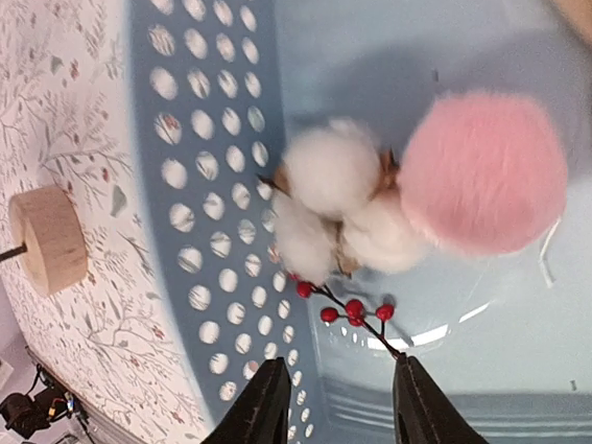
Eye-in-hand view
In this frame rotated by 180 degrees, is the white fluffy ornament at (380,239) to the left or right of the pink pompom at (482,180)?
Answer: Right.
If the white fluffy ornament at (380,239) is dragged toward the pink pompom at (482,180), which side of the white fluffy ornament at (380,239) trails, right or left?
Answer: Left.
